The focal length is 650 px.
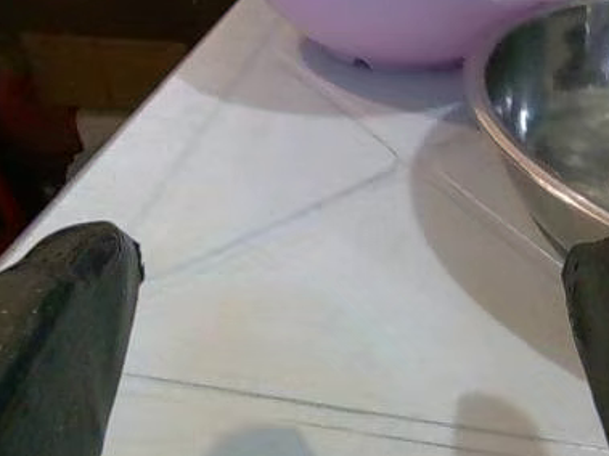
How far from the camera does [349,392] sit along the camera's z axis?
0.455 ft

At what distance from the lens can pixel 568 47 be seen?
0.684 ft

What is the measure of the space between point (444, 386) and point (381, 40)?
0.133 m

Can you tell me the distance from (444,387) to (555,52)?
12.5 cm

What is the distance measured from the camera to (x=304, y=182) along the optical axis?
0.673 ft

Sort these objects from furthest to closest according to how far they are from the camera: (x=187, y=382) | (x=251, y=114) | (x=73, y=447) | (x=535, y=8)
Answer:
(x=251, y=114) → (x=535, y=8) → (x=187, y=382) → (x=73, y=447)

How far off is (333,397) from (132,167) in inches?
4.62

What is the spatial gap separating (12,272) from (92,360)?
0.014 meters

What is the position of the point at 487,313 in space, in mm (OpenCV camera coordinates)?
(44, 21, 156)

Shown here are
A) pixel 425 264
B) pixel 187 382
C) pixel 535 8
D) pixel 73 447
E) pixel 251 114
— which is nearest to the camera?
pixel 73 447

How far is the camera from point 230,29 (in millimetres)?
315

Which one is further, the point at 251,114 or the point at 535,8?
the point at 251,114

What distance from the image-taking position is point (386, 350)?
0.148 metres

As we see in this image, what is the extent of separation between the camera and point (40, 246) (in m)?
0.085

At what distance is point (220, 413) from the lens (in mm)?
135

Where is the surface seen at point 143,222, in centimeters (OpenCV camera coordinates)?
(-4.7, -0.1, 19.2)

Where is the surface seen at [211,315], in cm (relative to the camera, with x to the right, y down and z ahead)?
(-2.2, 2.1, 15.9)

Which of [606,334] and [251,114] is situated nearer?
[606,334]

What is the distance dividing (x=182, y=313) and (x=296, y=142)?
0.087 metres

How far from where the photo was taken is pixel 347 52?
25.5 centimetres

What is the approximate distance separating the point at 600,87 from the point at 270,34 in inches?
6.04

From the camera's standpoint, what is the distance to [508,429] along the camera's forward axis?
128 mm
